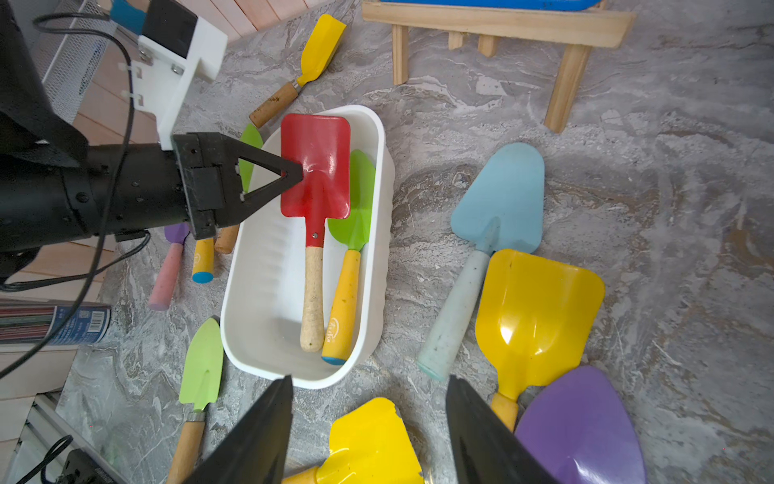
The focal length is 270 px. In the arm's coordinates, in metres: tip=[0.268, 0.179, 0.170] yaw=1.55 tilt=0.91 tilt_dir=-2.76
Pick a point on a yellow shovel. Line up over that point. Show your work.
Yellow shovel: at (541, 296)
Going straight down, the gripper lands at: (447, 368)
Offset right in the image: about 0.071 m
Offset up in the image: about 0.047 m
Image right, in the arm's axes = (cos(yaw), sin(yaw)) = (cos(1.55), sin(1.55)) = (0.021, 1.000)
Image up, in the arm's axes = (-sin(yaw), cos(yaw)) = (-1.000, 0.021)
Move = offset right * image right + offset up * image up = 0.071 * (0.021, 1.000) + 0.047 * (-1.000, 0.021) = (-0.046, 0.072) m
Goal = tip + move = (0.268, 0.179) + (-0.046, 0.072) = (0.222, 0.251) m
Distance to move = sqrt((-0.046)^2 + 0.072^2) = 0.085 m
Lined up before the move (within 0.02 m)? 0.085 >= 0.02, so no
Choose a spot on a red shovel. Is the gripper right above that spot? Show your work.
Red shovel: at (315, 136)
Going straight down, the gripper lands at: (447, 368)
Offset right in the image: about -0.090 m
Offset up in the image: about 0.180 m
Image right, in the arm's axes = (cos(yaw), sin(yaw)) = (cos(1.55), sin(1.55)) = (0.021, 1.000)
Image up, in the arm's axes = (-sin(yaw), cos(yaw)) = (-1.000, 0.021)
Move = offset right * image right + offset up * image up = -0.090 * (0.021, 1.000) + 0.180 * (-1.000, 0.021) = (-0.182, -0.086) m
Goal = tip + move = (0.268, 0.179) + (-0.182, -0.086) = (0.086, 0.093) m
Distance to move = sqrt((-0.182)^2 + (-0.086)^2) = 0.201 m
Lined up (within 0.02 m)? 0.201 >= 0.02, so no
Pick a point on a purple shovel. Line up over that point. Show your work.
Purple shovel: at (573, 430)
Going straight down, the gripper lands at: (447, 368)
Offset right in the image: about 0.076 m
Offset up in the image: about -0.034 m
Image right, in the arm's axes = (cos(yaw), sin(yaw)) = (cos(1.55), sin(1.55)) = (0.021, 1.000)
Image up, in the arm's axes = (-sin(yaw), cos(yaw)) = (-1.000, 0.021)
Move = offset right * image right + offset up * image up = 0.076 * (0.021, 1.000) + (-0.034) * (-1.000, 0.021) = (0.036, 0.075) m
Goal = tip + move = (0.268, 0.179) + (0.036, 0.075) = (0.304, 0.254) m
Distance to move = sqrt(0.036^2 + 0.075^2) = 0.083 m
Lined up before the move (within 0.02 m)? 0.083 >= 0.02, so no
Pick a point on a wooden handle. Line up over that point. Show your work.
Wooden handle: at (286, 94)
Going straight down, the gripper lands at: (447, 368)
Offset right in the image: about -0.208 m
Offset up in the image: about 0.340 m
Image right, in the arm's axes = (cos(yaw), sin(yaw)) = (cos(1.55), sin(1.55)) = (0.021, 1.000)
Image up, in the arm's axes = (-sin(yaw), cos(yaw)) = (-1.000, 0.021)
Move = offset right * image right + offset up * image up = -0.208 * (0.021, 1.000) + 0.340 * (-1.000, 0.021) = (-0.344, -0.201) m
Goal = tip + move = (0.268, 0.179) + (-0.344, -0.201) = (-0.076, -0.022) m
Distance to move = sqrt((-0.344)^2 + (-0.201)^2) = 0.398 m
Lined up before the move (within 0.02 m)? 0.398 >= 0.02, so no
